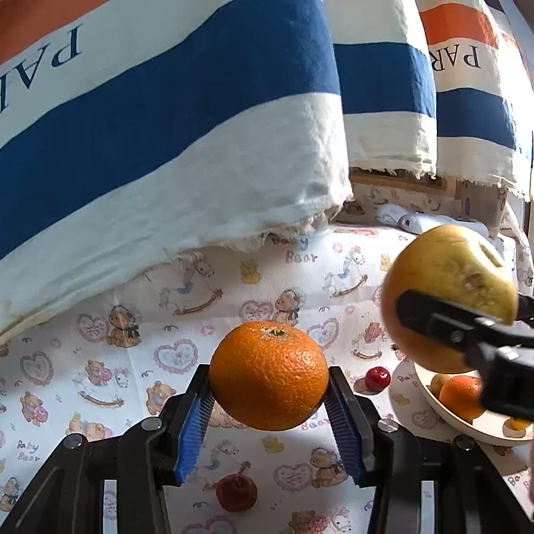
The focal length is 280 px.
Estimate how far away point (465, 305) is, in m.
0.10
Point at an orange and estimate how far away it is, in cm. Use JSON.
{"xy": [269, 372], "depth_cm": 9.3}
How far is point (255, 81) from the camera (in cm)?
8.0
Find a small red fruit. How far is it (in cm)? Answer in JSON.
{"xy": [379, 376], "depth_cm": 24.6}
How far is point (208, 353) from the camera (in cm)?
22.1
